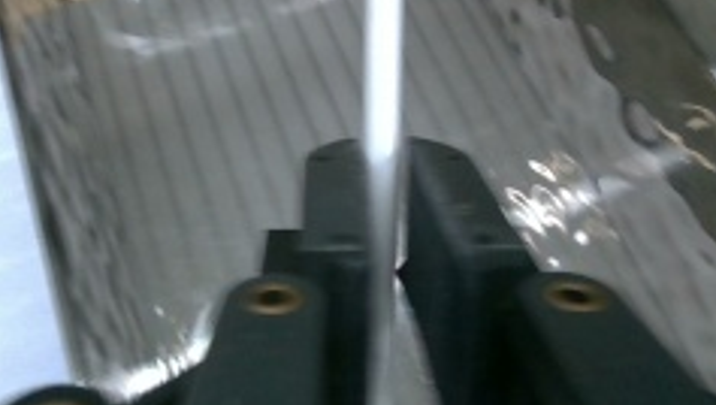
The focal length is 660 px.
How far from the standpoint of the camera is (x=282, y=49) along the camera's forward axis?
0.765 ft

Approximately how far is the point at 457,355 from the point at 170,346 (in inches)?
5.41

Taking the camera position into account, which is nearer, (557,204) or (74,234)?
(74,234)

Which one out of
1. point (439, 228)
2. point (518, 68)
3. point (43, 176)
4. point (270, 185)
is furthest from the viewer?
point (518, 68)

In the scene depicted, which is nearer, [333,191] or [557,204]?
[333,191]

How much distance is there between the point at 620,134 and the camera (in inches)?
7.74

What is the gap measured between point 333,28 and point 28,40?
0.364 feet

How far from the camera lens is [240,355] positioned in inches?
2.41

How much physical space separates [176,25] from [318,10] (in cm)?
5.3

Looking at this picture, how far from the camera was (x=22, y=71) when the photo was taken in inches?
5.65

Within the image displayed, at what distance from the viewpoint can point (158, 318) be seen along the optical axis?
0.197 m

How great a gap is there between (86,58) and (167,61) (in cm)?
3.0

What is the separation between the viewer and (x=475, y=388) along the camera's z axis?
7.7 cm

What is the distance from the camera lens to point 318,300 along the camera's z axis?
0.069 m

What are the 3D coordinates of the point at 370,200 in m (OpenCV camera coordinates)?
(0.001, 0.000, 0.086)

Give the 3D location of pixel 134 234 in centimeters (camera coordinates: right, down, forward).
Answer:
(-7.1, 1.0, 20.6)

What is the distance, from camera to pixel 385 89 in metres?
0.088

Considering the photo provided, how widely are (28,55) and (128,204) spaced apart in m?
0.068

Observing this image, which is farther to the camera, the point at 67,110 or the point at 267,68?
the point at 267,68

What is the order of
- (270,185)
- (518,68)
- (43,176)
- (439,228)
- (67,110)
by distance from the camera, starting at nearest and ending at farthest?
(439,228)
(43,176)
(67,110)
(270,185)
(518,68)

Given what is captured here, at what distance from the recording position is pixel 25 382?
19.1 centimetres

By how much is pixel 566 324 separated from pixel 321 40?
0.186m

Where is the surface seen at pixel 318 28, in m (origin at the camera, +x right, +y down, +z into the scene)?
(-0.015, -0.064, 0.237)
